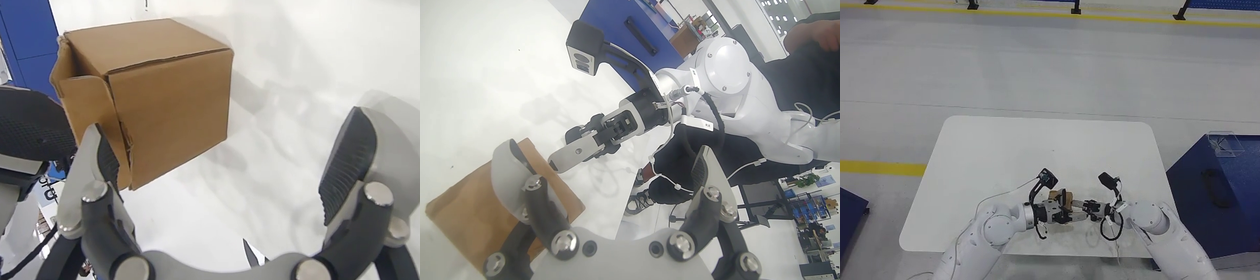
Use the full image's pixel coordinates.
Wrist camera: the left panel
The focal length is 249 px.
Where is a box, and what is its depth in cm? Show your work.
Location: (160, 91)
Opposite edges: (70, 124), (232, 53)
Size in pixels = √((232 − 70)² + (124 − 53)²) = 177 px
True size ≈ 10.1 cm
Depth = focal length × true size ÷ size in pixels = 249 × 10.1 ÷ 177 = 14.2 cm
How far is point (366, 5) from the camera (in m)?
0.102
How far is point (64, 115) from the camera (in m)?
0.130
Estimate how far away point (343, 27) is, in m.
0.111
